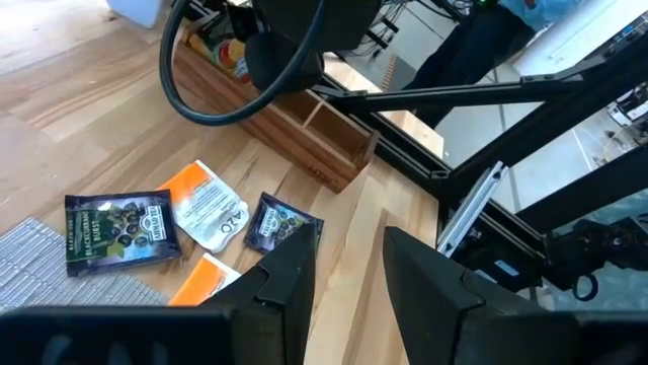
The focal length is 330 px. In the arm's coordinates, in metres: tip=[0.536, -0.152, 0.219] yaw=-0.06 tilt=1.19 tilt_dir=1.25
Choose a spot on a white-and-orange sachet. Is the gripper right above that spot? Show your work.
White-and-orange sachet: pixel (208, 207)
Where the gripper would land: below the picture
Gap right in the picture ≈ -0.026 m
Gap up in the picture ≈ 0.136 m
Picture right, in the arm's axes = (cos(yaw), sin(yaw)) = (cos(-0.06), sin(-0.06)) = (0.998, -0.060)
Picture up, in the arm's axes = (-sin(yaw), cos(yaw)) = (0.060, 0.998)
Move = gap right × picture right + gap up × picture up = -0.026 × (0.998, -0.060) + 0.136 × (0.060, 0.998) = (-0.018, 0.137) m
Goal = tip + move = (0.536, -0.152) + (-0.018, 0.137) = (0.518, -0.015) m
Length of the move = √((-0.018)² + 0.137²) = 0.138 m
Lined up (within 0.02 m)? 0.138 ≥ 0.02, so no
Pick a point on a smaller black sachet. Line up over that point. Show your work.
Smaller black sachet: pixel (281, 223)
Where the gripper would land: below the picture
Gap right in the picture ≈ 0.048 m
Gap up in the picture ≈ 0.144 m
Picture right, in the arm's axes = (cos(yaw), sin(yaw)) = (cos(-0.06), sin(-0.06)) = (0.998, -0.060)
Picture up, in the arm's axes = (-sin(yaw), cos(yaw)) = (0.060, 0.998)
Move = gap right × picture right + gap up × picture up = 0.048 × (0.998, -0.060) + 0.144 × (0.060, 0.998) = (0.057, 0.141) m
Goal = tip + move = (0.536, -0.152) + (0.057, 0.141) = (0.593, -0.011) m
Length of the move = √(0.057² + 0.141²) = 0.152 m
Lined up already (within 0.02 m)? 0.152 ≥ 0.02, so no
